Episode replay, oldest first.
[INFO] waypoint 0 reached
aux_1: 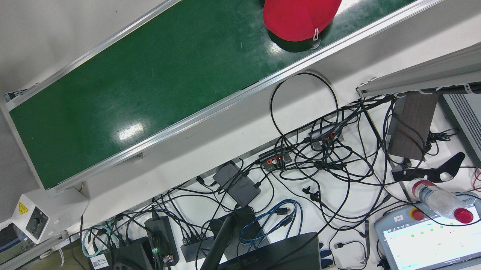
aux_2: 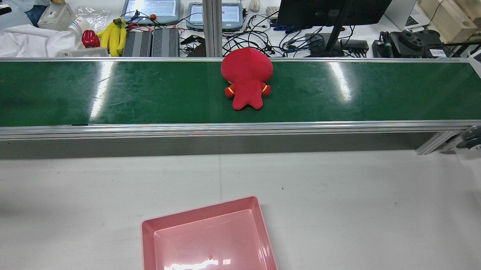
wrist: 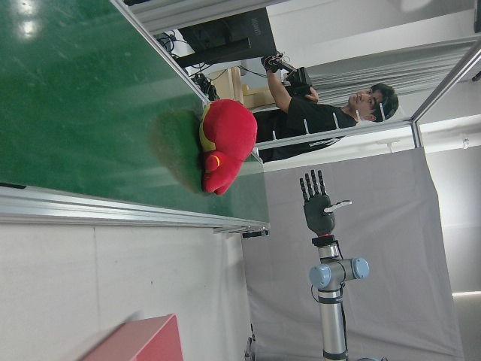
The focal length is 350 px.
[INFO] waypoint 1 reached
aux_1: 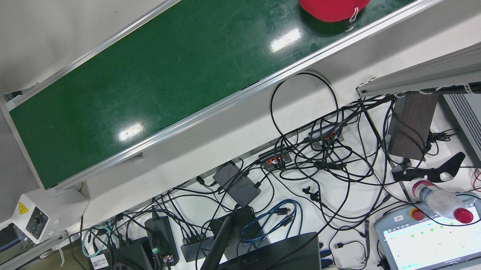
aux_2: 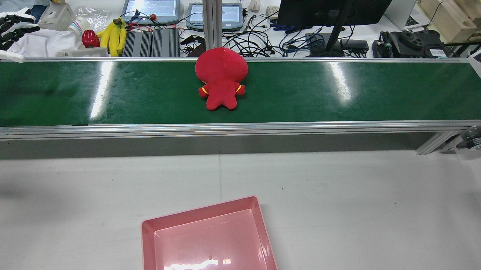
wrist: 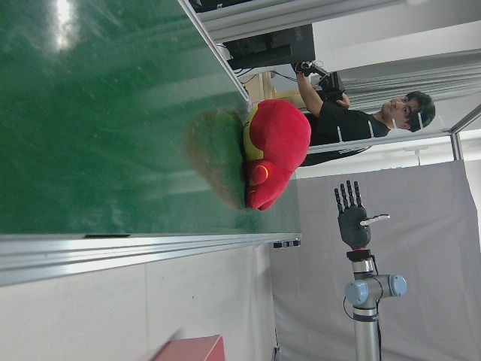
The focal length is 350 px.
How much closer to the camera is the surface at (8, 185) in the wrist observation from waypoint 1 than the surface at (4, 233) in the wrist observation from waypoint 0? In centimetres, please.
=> 31.7 centimeters
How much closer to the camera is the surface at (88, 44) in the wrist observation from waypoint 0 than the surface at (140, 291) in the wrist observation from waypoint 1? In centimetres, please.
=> 24.0 centimeters
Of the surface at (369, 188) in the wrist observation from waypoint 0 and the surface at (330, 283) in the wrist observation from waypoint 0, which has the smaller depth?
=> The surface at (330, 283) in the wrist observation from waypoint 0
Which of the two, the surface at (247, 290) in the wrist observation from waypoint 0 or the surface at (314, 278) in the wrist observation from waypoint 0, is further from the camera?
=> The surface at (247, 290) in the wrist observation from waypoint 0
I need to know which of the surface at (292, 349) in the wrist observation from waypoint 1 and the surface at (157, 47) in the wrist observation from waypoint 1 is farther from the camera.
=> The surface at (292, 349) in the wrist observation from waypoint 1
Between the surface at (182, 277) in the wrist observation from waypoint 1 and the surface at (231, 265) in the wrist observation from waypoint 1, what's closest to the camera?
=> The surface at (182, 277) in the wrist observation from waypoint 1
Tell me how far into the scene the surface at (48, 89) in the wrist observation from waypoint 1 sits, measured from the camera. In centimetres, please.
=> 17.3 centimeters
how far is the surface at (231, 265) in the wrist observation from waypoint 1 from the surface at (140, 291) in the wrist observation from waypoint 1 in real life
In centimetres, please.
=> 53.2 centimeters
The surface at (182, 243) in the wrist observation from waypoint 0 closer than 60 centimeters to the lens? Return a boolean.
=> False
